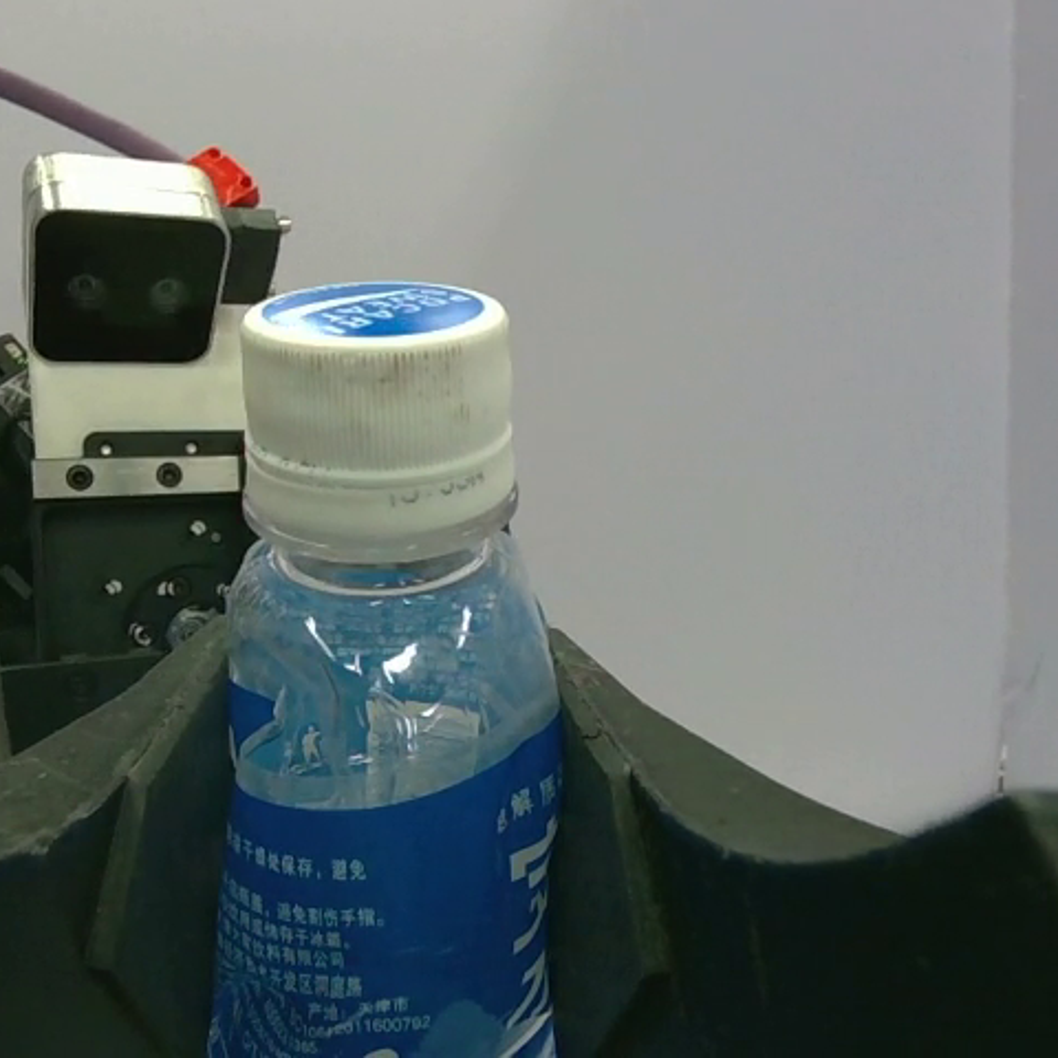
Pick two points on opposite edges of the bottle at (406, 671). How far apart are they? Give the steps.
Actual size ≈ 3.7 cm
Edges: (230, 667), (552, 675)
Apparent size = √((552 − 230)² + (675 − 667)²) = 322 px
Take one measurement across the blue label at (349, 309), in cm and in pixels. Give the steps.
Actual size ≈ 2.5 cm
Edges: (263, 309), (483, 309)
Apparent size = 483 − 263 = 220 px
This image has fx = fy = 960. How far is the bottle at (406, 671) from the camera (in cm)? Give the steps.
Depth = focal length × actual size / apparent size = 960 × 3.7 / 322 = 11.0 cm
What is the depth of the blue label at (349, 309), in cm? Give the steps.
Depth = focal length × actual size / apparent size = 960 × 2.5 / 220 = 10.9 cm
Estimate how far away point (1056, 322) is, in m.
0.72
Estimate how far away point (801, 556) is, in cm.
75.4
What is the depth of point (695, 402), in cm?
69.4
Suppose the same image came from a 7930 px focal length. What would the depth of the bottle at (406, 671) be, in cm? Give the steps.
Depth = focal length × actual size / apparent size = 7930 × 3.7 / 322 = 91.1 cm
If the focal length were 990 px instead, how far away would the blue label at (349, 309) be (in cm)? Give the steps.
Depth = focal length × actual size / apparent size = 990 × 2.5 / 220 = 11.2 cm
